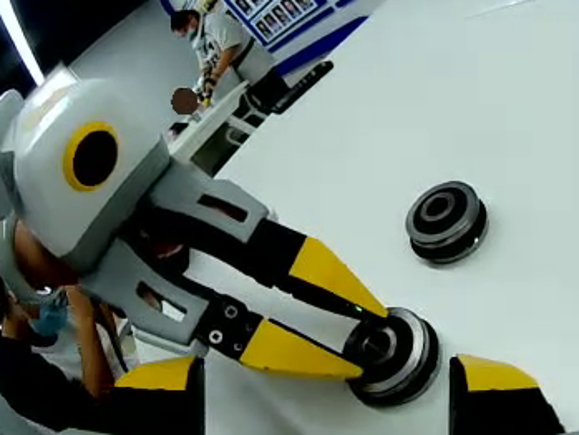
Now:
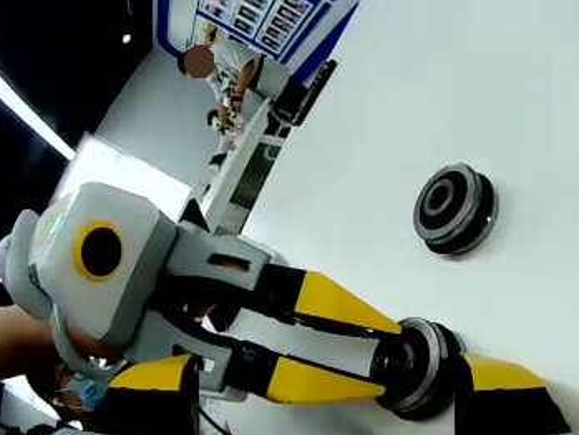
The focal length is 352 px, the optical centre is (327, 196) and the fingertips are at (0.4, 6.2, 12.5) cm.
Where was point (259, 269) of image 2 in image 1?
[256, 222]
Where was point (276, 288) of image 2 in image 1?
[269, 245]
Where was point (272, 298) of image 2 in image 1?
[263, 254]
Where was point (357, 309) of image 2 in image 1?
[351, 285]
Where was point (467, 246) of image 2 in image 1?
[451, 257]
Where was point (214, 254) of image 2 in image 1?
[206, 196]
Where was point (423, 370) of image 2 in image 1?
[404, 359]
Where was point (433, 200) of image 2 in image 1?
[431, 207]
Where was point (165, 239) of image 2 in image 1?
[156, 166]
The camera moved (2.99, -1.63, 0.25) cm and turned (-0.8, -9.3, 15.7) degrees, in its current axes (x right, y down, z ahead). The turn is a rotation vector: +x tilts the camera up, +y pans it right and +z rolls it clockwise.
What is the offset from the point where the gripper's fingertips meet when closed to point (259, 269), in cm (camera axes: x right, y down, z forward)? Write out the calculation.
Same point in image 1: (256, 222)
Lens distortion: small
With the camera's turn undone = (256, 222) rotated by (0.8, 9.3, -15.7) degrees = (322, 227)
Shift in x = 322 - 259 = 63 px
Pixels from centre = 322 - 327 = -5 px
Depth = (focal length · move right - pixels from centre · move ahead) / shift = (352 · 2.99 - (-5) · 0.25) / 63 = (1052.48 - (-1.25)) / 63 = 1053.73 / 63 = 16.7 cm
Right of the camera ≈ -3.3 cm
Down from the camera ≈ 3.6 cm
From the fingertips = (right, down, depth) - fingertips = (-3.3, 3.6, 16.7) - (0.4, 6.2, 12.5) = (-3.7, -2.6, 4.2) cm
Between the fingers? no
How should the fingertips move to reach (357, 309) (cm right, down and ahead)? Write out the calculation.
Same point in image 1: (351, 285)
Lens distortion: small
With the camera's turn undone = (351, 285) rotated by (0.8, 9.3, -15.7) degrees = (432, 264)
Shift in x = 432 - 357 = 75 px
Pixels from centre = 432 - 327 = 105 px
Depth = (focal length · move right - pixels from centre · move ahead) / shift = (352 · 2.99 - 105 · 0.25) / 75 = (1052.48 - 26.25) / 75 = 1026.23 / 75 = 13.7 cm
Right of the camera ≈ 1.2 cm
Down from the camera ≈ 4.6 cm
From the fingertips = (right, down, depth) - fingertips = (1.2, 4.6, 13.7) - (0.4, 6.2, 12.5) = (0.8, -1.6, 1.2) cm
Between the fingers? maybe
